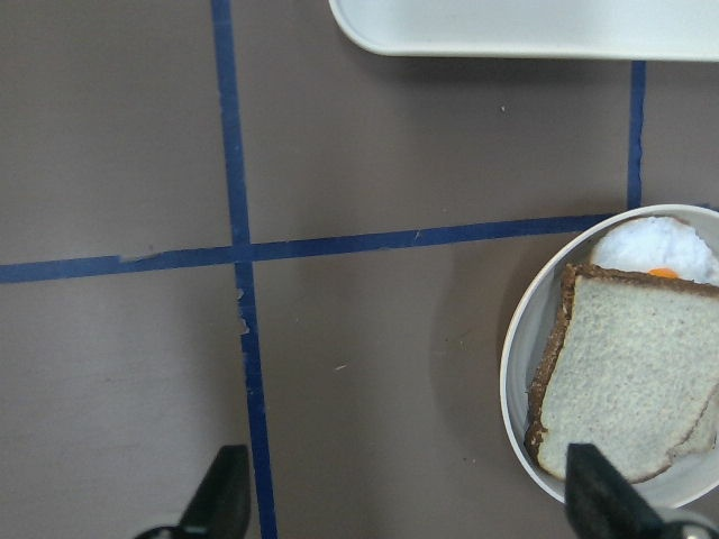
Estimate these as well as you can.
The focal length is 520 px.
Would lining up on the bread mean heading right? Reply YES or NO.
Answer: YES.
Project the fingertip-to-bread vector onto the approach axis: how long is it in cm?
Answer: 14.2cm.
